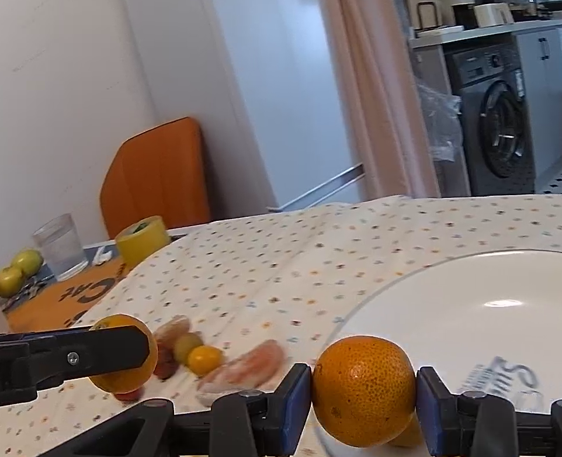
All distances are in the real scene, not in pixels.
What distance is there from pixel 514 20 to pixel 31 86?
2.237m

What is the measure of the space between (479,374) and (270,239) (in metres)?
0.350

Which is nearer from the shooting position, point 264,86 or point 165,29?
point 264,86

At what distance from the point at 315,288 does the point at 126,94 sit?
1.245 metres

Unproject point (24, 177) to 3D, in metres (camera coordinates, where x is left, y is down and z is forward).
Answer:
(0.826, -0.178, 1.209)

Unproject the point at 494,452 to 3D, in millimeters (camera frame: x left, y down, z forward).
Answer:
(-36, 39, 62)

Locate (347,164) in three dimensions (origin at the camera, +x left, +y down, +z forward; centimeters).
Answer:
(-19.1, -18.8, 125.4)

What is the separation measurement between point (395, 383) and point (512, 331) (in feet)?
0.529

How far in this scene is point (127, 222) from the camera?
1357 mm

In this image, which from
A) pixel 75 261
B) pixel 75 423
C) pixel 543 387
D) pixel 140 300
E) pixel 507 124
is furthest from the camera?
pixel 507 124

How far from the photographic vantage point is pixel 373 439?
0.122 m

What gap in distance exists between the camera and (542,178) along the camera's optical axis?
200.6cm

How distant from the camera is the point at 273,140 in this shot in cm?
109.5

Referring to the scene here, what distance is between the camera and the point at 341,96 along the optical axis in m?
1.209

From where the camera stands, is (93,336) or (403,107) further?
(403,107)

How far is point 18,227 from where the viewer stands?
1.207 m

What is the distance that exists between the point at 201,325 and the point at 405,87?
3.526 ft

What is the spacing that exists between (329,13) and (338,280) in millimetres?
994

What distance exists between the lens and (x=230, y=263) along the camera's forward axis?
0.516m

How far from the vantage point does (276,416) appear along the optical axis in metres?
0.098

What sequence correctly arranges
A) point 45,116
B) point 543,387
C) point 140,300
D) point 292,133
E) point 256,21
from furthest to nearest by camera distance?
point 45,116
point 292,133
point 256,21
point 140,300
point 543,387

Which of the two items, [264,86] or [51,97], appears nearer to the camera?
[264,86]

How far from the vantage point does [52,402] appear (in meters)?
0.361
